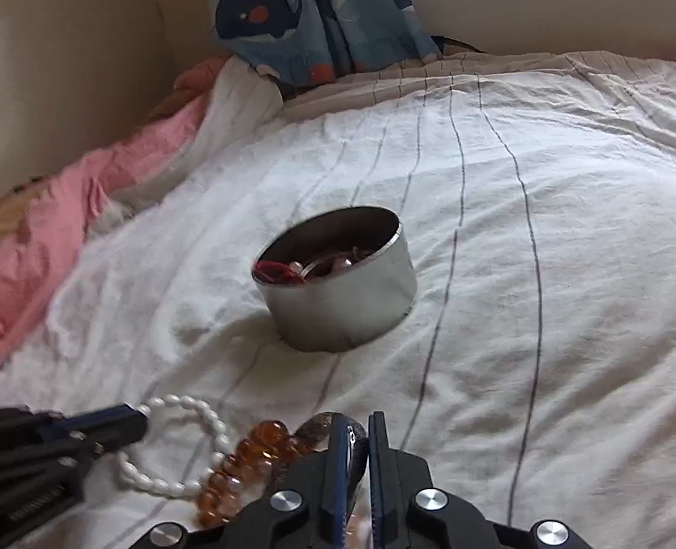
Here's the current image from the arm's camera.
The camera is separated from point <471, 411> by 156 millimeters.
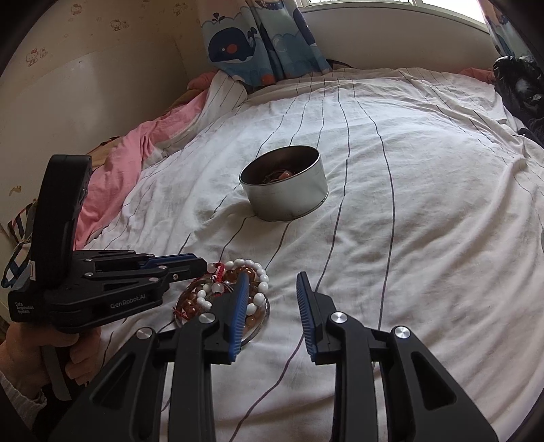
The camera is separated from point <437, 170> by 183 millimeters.
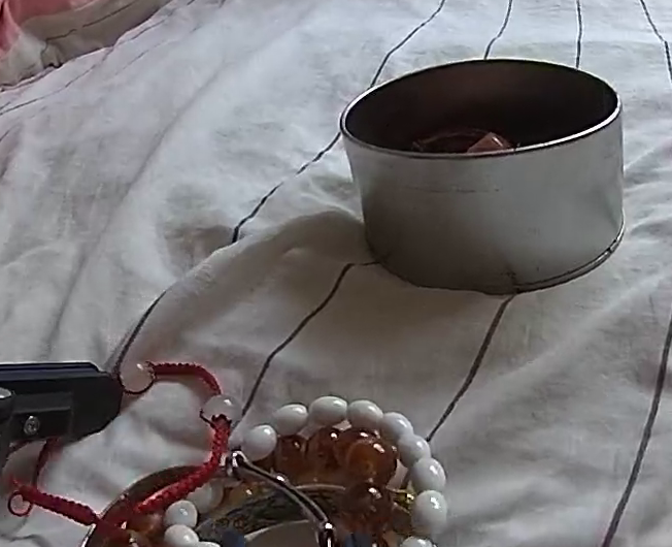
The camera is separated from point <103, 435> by 174 millimeters.
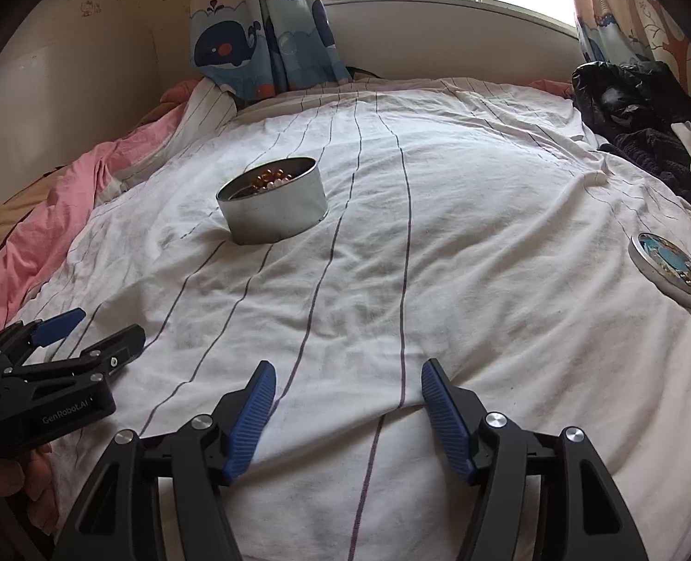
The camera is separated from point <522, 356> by 112 millimeters.
